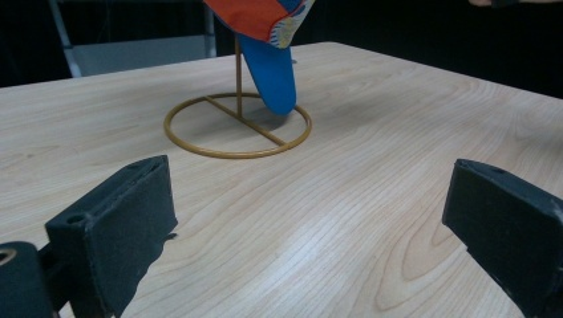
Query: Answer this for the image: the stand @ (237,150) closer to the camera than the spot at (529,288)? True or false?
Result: false
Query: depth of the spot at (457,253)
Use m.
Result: 0.185
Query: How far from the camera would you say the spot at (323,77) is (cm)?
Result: 48.8
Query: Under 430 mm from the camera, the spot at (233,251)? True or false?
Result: true
